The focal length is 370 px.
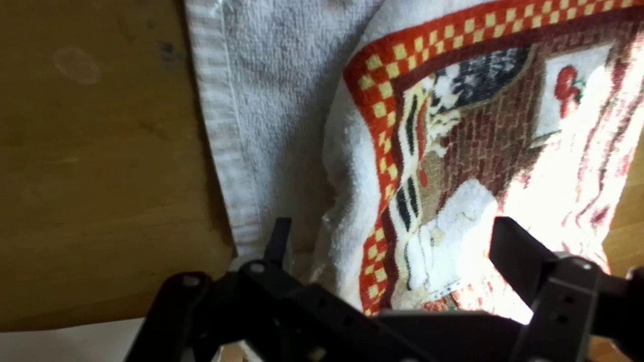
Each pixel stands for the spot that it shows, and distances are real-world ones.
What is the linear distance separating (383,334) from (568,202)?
10.31 inches

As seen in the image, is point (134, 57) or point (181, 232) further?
point (181, 232)

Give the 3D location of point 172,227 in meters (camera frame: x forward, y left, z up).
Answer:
(0.198, 0.081, -0.023)

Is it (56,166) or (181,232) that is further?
(181,232)

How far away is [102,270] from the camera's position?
0.639 ft

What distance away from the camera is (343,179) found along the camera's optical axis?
17.7cm

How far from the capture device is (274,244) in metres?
0.131

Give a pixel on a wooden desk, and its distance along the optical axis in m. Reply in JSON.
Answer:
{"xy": [100, 151], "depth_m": 0.173}

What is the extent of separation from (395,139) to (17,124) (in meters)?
0.171

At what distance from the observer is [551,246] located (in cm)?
28.6

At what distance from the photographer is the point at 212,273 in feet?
0.710

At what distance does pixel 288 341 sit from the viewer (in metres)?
0.097

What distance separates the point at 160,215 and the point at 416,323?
15.0 centimetres

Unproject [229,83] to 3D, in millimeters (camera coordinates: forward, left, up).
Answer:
(175, 45, 48)

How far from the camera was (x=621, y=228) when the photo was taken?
33.4 centimetres

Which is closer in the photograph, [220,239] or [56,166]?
[56,166]

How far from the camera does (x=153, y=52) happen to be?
0.535ft
